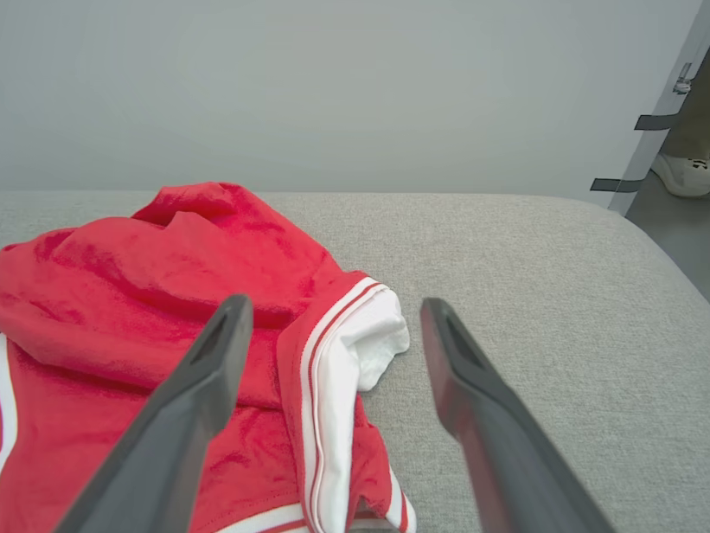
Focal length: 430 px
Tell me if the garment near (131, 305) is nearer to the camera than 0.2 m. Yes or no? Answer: no
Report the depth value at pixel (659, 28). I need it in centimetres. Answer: Along the camera's viewing axis, pixel (659, 28) is 49.1 cm out.
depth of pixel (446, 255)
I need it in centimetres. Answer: The camera is separated from pixel (446, 255) by 37.0 cm.
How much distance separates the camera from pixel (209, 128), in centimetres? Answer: The range from the camera to pixel (209, 128) is 61.5 cm.
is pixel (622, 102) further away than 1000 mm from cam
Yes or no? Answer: no
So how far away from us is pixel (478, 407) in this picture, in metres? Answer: The depth of pixel (478, 407) is 0.078 m.
